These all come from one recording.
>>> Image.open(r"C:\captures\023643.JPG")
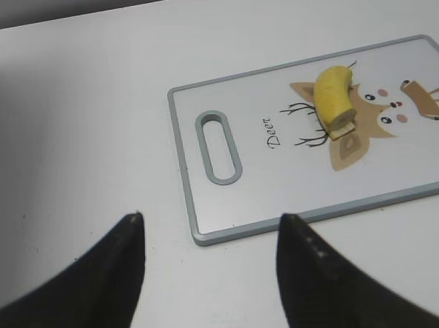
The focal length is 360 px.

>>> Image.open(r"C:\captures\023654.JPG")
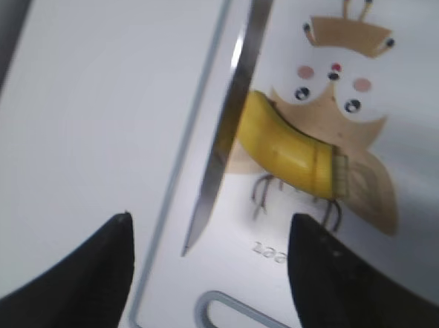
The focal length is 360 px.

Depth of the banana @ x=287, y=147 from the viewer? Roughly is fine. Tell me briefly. 25cm.
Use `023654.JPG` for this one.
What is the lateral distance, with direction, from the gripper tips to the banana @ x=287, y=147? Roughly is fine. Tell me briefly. For the banana @ x=287, y=147: 5cm to the right.
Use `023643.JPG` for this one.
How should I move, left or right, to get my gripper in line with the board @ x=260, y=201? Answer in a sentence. It's right for the board @ x=260, y=201.
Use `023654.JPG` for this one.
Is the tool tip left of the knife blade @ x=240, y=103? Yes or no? yes
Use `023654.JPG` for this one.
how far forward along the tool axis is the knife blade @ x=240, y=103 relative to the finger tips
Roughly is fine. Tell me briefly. 16cm forward.
